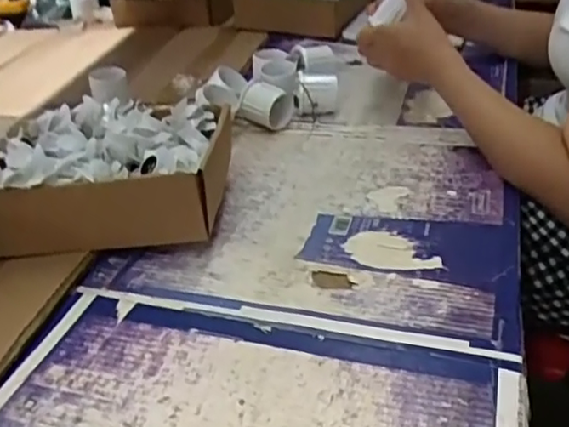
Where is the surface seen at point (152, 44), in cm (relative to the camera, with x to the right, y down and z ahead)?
(-26.6, -34.1, 125.6)

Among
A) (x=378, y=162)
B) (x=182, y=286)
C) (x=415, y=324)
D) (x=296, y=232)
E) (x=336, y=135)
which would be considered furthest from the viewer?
(x=336, y=135)

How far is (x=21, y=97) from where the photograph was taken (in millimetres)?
1008

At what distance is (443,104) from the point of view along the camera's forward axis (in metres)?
0.774

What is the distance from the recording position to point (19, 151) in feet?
1.963

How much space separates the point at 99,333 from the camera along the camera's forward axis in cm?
49.3

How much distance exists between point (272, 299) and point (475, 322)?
0.532 ft

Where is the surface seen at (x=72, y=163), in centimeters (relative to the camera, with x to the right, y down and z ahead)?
(-18.4, -4.3, 54.2)

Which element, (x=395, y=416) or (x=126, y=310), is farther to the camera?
(x=126, y=310)

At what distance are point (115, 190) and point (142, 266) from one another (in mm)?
83

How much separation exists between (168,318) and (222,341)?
0.054m

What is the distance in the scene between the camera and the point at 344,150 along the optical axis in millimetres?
754

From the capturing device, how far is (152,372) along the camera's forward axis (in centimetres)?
45.5

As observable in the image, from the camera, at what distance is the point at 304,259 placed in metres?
0.565

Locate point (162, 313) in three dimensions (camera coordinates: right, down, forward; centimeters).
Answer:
(-9.9, 8.2, 50.9)

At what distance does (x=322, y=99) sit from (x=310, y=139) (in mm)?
76

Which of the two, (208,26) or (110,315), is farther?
(208,26)

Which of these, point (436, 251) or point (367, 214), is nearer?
point (436, 251)

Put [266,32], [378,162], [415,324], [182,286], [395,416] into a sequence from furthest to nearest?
[266,32] → [378,162] → [182,286] → [415,324] → [395,416]

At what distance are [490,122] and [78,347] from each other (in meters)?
0.466

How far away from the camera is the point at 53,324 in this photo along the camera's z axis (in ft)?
1.660

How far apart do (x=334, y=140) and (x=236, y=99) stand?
5.34 inches

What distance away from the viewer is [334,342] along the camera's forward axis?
47.1cm
